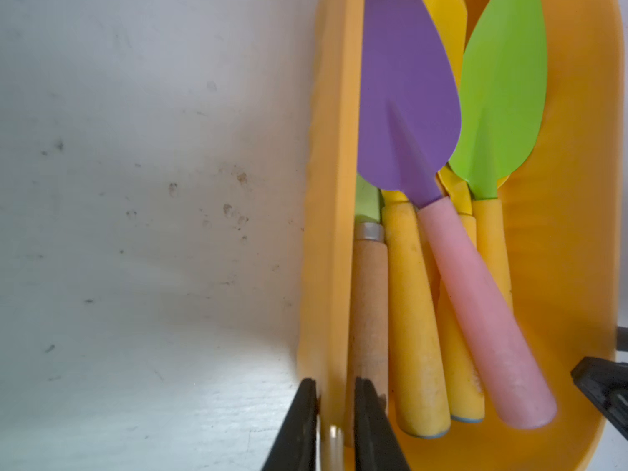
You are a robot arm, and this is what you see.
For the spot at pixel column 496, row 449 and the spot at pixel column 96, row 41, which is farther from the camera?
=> The spot at pixel column 496, row 449
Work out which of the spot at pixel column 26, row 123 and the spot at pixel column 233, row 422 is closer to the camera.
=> The spot at pixel column 26, row 123
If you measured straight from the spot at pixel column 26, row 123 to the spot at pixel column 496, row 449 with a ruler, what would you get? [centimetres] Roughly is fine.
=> 24 centimeters
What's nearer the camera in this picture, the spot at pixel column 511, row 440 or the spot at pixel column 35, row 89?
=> The spot at pixel column 35, row 89
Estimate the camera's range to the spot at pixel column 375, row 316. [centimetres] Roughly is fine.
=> 13 centimeters
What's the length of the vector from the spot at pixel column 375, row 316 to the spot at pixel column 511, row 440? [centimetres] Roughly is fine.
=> 10 centimeters
